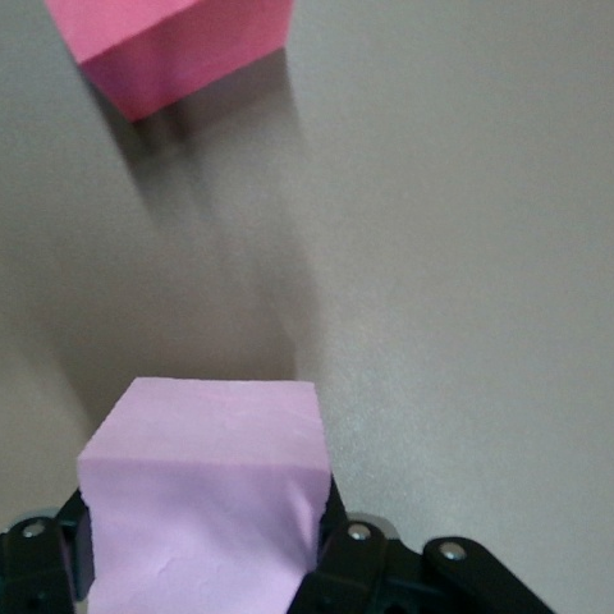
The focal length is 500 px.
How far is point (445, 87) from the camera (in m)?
0.171
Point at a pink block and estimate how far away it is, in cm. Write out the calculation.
Position in the image: (205, 476)
Opposite edges: (83, 496), (326, 496)
Size in the image = 326 - 83 = 243 px
Real size: about 6.0 cm
Depth = focal length * real size / size in the image = 500 * 6.0 / 243 = 12.3 cm
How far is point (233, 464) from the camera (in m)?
0.119
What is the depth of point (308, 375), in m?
0.188
